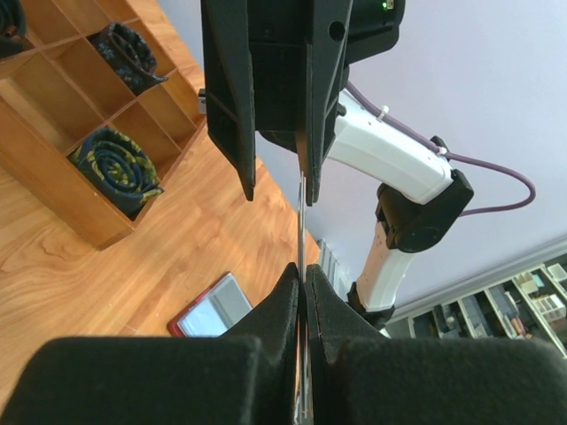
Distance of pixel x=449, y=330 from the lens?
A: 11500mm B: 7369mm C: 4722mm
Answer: C
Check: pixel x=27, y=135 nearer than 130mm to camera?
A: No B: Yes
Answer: A
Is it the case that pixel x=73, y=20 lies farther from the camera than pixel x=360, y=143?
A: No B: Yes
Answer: B
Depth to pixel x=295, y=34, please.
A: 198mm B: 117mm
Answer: A
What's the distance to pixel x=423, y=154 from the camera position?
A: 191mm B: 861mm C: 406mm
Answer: C
